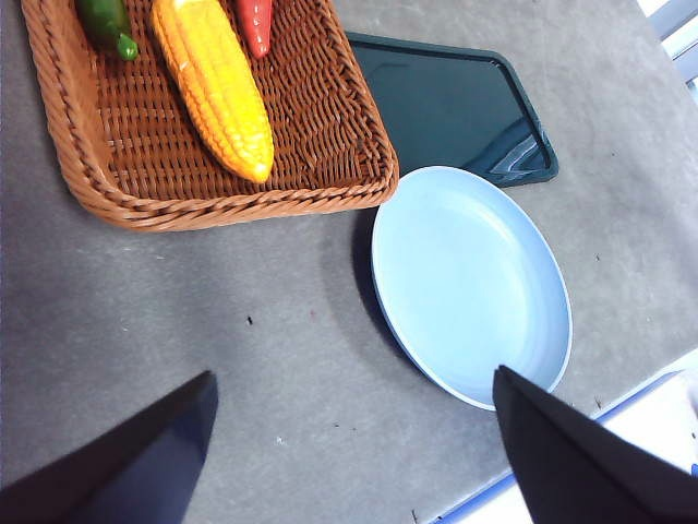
1. Shifting the green pepper seen at (107, 22) which way, left or right in the camera view, would widen the horizontal gap between it and the corn seen at (215, 82)?
Left
2. Which would a vertical shutter slit moving right-to-left across the frame expose first, the green pepper seen at (107, 22) or the corn seen at (215, 82)?
The corn
